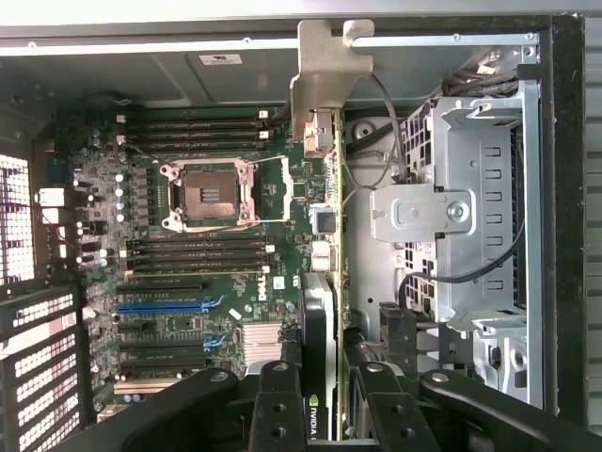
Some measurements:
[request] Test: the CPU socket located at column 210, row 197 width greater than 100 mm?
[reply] no
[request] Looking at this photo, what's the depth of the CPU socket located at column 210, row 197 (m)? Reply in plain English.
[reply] From the viewpoint of this photo, the CPU socket located at column 210, row 197 is 0.387 m away.
